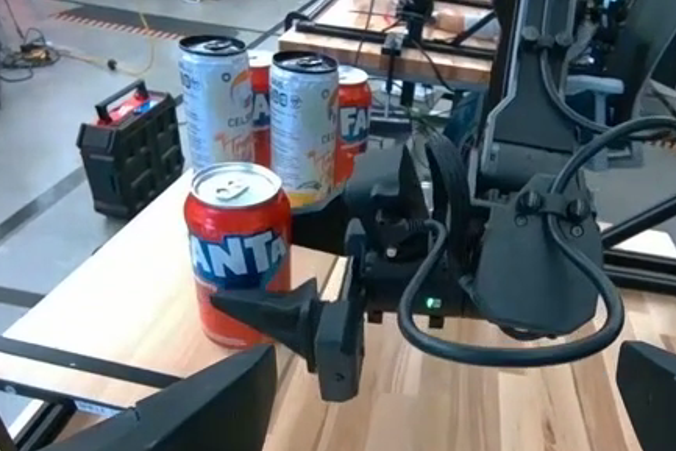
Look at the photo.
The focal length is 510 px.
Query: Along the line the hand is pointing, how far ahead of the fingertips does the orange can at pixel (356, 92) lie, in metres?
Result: about 0.427 m
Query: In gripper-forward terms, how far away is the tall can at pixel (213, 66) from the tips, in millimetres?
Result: about 340 mm
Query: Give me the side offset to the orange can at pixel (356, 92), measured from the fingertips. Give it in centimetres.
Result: left by 6.0 cm
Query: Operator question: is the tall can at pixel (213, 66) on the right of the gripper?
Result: no
